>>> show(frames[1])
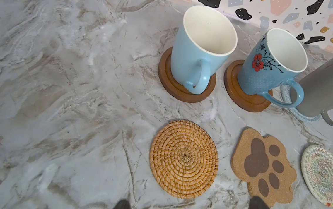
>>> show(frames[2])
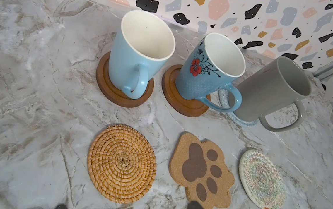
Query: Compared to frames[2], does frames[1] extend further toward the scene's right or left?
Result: left
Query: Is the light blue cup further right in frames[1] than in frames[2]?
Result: yes
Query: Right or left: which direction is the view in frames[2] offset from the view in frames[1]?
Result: right
